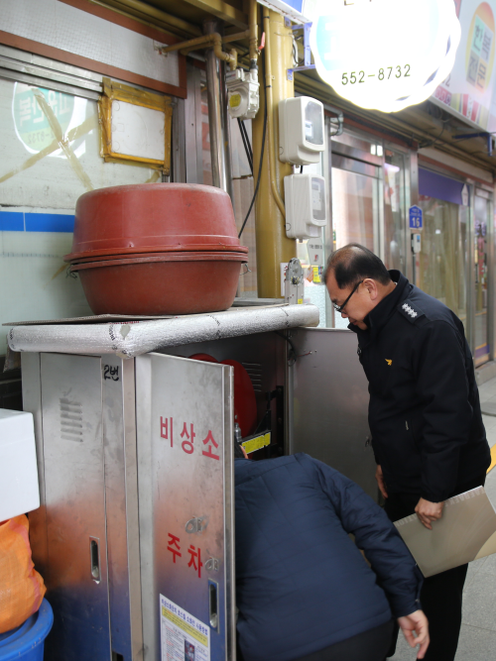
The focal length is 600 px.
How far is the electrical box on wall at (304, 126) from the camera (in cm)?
340.0
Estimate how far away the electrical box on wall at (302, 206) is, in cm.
345.5
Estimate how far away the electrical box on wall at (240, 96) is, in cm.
327.5
